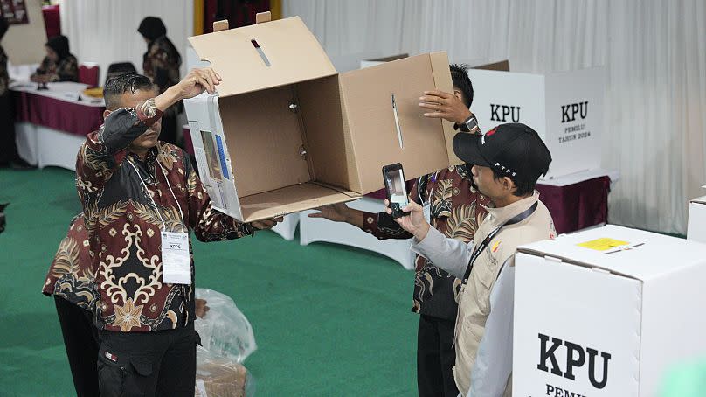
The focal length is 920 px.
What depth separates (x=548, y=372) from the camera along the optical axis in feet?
5.08

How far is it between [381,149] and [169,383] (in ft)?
2.88

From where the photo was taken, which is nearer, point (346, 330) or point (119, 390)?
point (119, 390)

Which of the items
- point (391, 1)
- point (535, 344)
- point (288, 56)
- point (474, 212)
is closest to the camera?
point (535, 344)

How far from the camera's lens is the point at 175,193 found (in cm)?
249

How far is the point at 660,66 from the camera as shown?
6.29m

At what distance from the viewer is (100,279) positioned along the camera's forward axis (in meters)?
2.43

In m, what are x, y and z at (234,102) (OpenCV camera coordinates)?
(-0.32, -0.26, 2.45)

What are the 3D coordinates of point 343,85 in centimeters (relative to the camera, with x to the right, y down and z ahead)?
(-2, -28, 226)

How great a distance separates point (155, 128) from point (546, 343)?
126cm

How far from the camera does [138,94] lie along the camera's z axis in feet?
7.85

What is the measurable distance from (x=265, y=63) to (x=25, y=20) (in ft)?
32.2

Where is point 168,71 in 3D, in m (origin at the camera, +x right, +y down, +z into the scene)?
(-1.62, -1.11, 8.03)

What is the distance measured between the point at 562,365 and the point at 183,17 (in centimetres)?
898

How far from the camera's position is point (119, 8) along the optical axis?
36.0 ft

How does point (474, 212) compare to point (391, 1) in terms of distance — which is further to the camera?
point (391, 1)

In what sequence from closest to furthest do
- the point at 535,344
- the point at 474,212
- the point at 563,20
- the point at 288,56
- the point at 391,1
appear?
the point at 535,344 < the point at 288,56 < the point at 474,212 < the point at 563,20 < the point at 391,1

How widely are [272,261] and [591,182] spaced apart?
6.72ft

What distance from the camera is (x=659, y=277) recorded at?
1380 millimetres

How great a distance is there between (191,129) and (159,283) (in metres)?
0.42

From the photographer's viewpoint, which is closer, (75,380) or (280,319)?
(75,380)

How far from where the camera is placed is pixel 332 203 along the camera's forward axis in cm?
234

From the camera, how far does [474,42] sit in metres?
7.30
